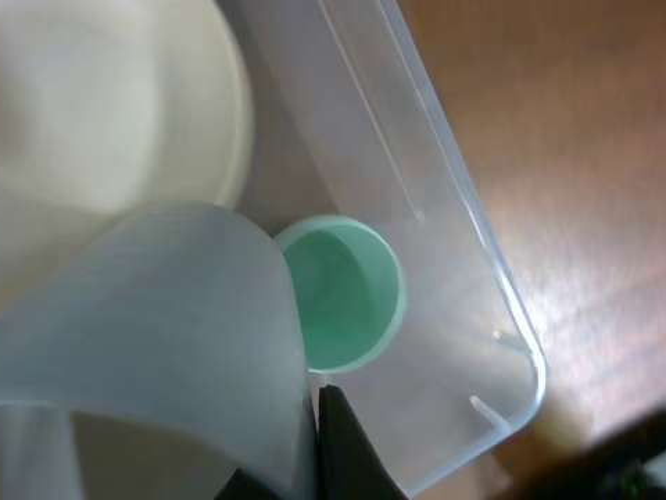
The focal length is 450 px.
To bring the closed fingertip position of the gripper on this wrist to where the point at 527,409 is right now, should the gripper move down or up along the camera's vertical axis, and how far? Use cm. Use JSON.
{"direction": "down", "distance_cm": 9.6}

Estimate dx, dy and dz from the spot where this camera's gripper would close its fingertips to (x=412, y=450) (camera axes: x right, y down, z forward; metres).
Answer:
(0.066, 0.122, 0.256)

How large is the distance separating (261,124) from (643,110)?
312 mm

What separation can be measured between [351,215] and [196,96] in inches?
5.17

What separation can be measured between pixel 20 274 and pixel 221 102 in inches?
5.77

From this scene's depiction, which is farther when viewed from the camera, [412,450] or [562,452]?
[562,452]

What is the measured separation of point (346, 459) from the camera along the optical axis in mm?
64

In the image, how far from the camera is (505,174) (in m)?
0.350

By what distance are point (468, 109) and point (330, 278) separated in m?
0.170

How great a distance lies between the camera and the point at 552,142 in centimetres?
35.7

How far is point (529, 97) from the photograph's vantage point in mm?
349

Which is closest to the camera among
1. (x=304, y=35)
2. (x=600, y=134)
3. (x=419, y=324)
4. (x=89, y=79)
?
(x=89, y=79)

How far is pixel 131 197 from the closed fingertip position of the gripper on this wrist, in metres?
0.219

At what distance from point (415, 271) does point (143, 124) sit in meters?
0.210

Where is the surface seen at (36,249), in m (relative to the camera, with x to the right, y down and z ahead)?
(-0.171, 0.000, 0.251)

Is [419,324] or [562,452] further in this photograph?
[562,452]

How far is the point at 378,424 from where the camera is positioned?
0.342 metres

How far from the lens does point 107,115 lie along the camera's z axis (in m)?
0.257

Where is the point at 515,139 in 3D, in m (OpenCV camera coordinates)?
(0.139, -0.084, 0.350)

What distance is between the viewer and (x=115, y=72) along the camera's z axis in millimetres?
252

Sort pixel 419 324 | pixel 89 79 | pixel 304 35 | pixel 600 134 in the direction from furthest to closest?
pixel 600 134 > pixel 419 324 > pixel 304 35 > pixel 89 79

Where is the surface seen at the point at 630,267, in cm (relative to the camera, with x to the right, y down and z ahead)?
(25.0, 1.5, 38.6)

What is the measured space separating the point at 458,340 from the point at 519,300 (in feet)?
0.193

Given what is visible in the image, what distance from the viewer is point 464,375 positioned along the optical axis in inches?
14.03

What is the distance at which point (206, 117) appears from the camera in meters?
0.254

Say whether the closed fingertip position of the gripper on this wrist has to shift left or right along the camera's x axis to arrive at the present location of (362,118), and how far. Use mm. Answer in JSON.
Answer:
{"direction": "right", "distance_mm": 25}

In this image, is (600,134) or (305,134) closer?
(305,134)
